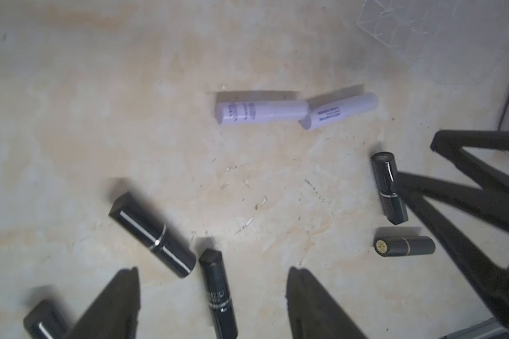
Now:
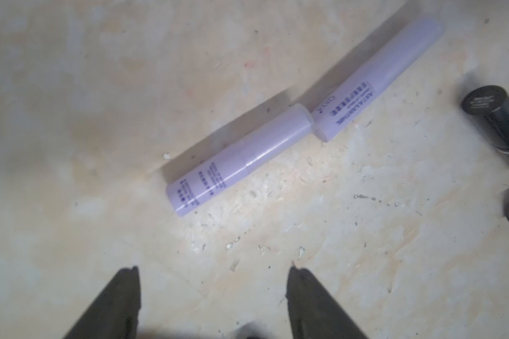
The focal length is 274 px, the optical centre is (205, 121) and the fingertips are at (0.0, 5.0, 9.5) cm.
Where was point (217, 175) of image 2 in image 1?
[253, 109]
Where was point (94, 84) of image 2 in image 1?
[210, 22]
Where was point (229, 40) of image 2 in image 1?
[282, 46]
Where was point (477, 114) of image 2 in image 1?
[378, 163]
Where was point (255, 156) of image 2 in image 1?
[274, 111]
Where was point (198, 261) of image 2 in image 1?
[205, 168]
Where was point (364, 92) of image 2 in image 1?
[336, 111]
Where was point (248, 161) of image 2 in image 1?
[270, 113]
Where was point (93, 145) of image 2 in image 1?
[190, 53]
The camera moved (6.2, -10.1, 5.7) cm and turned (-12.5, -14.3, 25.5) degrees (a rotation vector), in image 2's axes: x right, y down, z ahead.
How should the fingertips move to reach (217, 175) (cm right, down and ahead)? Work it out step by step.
In image 1: (253, 109)
Lens distortion: small
Corrected for the turn = (253, 109) rotated by (12.5, 14.3, -25.5) degrees = (304, 7)
Disparity in y = 7 - 175 = -168 px
Pixels from centre = 7 - 121 = -114 px
Depth = (focal length * move down - pixels from centre * move ahead) / disparity = (274 * (-10.1) - (-114) * 5.7) / (-168) = (-2767.4 - (-649.8)) / (-168) = -2117.6 / (-168) = 12.6 cm
Right of the camera = (x - centre x) * depth / focal length = (217 - 205) * 12.6 / 274 = 0.6 cm
Down from the camera = (y - centre y) * depth / focal length = (175 - 121) * 12.6 / 274 = 2.5 cm
Offset = (right, down, depth) - fingertips = (0.6, 2.5, 12.6) - (0.0, 5.0, 9.5) = (0.6, -2.5, 3.1) cm
Between the fingers? no
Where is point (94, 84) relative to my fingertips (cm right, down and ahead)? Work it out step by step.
In image 1: (210, 22)
Lens distortion: small
Corrected for the turn = (210, 22) rotated by (12.5, 14.3, -25.5) degrees = (218, -60)
Disparity in y = -60 - 84 = -144 px
Pixels from centre = -60 - 121 = -181 px
Depth = (focal length * move down - pixels from centre * move ahead) / disparity = (274 * (-10.1) - (-181) * 5.7) / (-144) = (-2767.4 - (-1031.7)) / (-144) = -1735.7 / (-144) = 12.1 cm
Right of the camera = (x - centre x) * depth / focal length = (94 - 205) * 12.1 / 274 = -4.9 cm
Down from the camera = (y - centre y) * depth / focal length = (84 - 121) * 12.1 / 274 = -1.6 cm
Offset = (right, down, depth) - fingertips = (-4.9, -1.6, 12.1) - (0.0, 5.0, 9.5) = (-4.9, -6.6, 2.6) cm
Between the fingers? no
